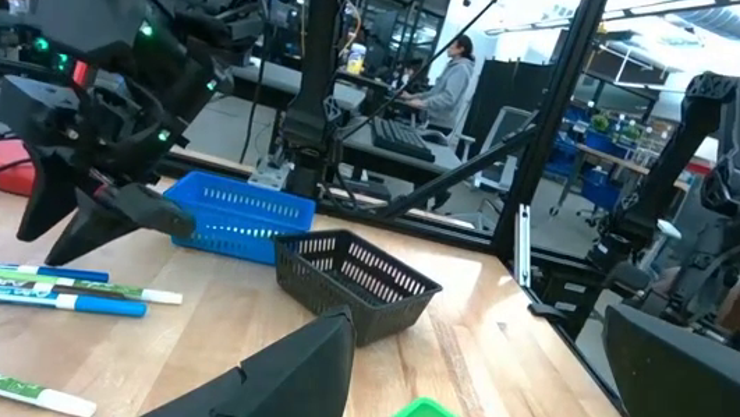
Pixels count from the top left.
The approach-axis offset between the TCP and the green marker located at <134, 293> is 24.5 centimeters.
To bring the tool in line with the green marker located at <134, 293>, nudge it left.
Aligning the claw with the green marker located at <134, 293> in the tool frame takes 26.6 centimeters left and 11.5 centimeters down.
